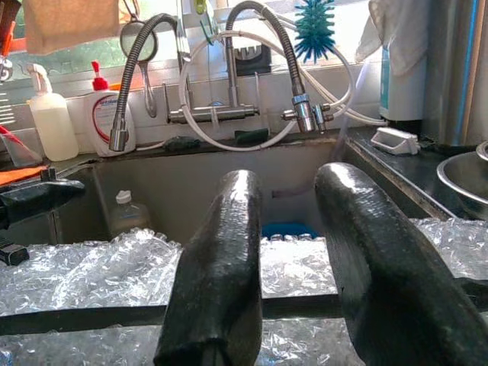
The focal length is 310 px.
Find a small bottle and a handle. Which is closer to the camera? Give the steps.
Small bottle: pixel (130, 215), depth ≈ 60.3 cm
Handle: pixel (151, 108), depth ≈ 66.4 cm
Compare the depths: 60.3 < 66.4
Answer: small bottle
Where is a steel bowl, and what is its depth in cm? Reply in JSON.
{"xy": [463, 171], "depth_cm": 25.2}
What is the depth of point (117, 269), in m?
0.178
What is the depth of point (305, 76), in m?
0.543
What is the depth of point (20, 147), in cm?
65.8
